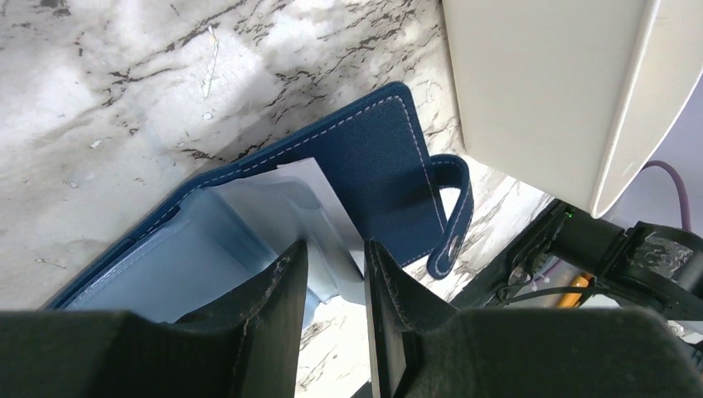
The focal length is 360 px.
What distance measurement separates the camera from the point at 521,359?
1.23 inches

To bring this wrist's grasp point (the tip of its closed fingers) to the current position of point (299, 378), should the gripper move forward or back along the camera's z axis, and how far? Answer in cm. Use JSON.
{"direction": "forward", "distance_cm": 7.2}

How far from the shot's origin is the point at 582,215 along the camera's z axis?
0.408 metres

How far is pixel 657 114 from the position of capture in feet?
0.663

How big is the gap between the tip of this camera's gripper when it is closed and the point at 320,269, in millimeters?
12

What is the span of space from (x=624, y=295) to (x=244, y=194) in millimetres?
396

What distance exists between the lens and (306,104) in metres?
0.135

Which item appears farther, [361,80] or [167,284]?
[361,80]

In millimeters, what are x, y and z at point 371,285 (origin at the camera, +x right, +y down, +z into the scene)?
(5, 25, 111)

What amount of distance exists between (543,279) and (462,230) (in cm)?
43.8

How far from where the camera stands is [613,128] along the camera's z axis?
13.0 centimetres

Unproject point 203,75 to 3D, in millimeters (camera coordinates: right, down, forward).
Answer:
(-46, -39, 107)

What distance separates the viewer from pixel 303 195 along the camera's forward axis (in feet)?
0.401

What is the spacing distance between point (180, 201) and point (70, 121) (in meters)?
0.037

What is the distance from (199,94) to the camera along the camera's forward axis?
10.9cm

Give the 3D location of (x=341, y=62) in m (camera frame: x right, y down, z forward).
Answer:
(-0.005, -0.054, 0.137)

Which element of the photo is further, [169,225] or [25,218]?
[169,225]

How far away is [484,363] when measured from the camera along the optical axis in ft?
0.103

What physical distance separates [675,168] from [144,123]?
75.7 cm

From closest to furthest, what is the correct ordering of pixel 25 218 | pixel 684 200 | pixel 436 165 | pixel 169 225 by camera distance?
pixel 25 218
pixel 169 225
pixel 436 165
pixel 684 200

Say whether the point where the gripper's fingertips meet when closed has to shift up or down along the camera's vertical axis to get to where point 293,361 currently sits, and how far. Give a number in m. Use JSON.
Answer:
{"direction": "down", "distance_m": 0.029}

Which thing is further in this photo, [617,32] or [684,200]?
[684,200]

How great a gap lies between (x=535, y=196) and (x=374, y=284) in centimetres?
30.7

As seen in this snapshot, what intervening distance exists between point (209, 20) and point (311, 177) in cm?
5.4

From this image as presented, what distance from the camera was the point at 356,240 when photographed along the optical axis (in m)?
0.138

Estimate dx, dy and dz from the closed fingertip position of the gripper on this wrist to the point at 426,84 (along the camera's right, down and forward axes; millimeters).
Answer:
(42, -77, 25)

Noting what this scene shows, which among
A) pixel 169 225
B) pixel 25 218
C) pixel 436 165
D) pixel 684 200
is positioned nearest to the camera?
pixel 25 218
